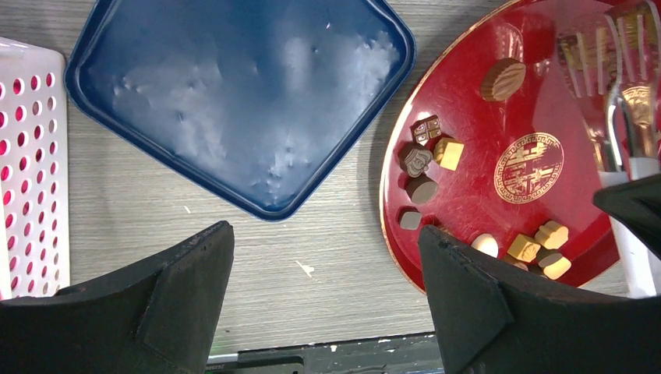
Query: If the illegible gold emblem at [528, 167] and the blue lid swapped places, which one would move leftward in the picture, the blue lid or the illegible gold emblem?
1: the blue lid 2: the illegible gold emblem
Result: 2
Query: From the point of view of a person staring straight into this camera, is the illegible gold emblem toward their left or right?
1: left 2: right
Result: 1
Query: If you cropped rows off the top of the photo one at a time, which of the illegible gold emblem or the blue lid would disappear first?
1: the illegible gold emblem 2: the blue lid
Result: 2
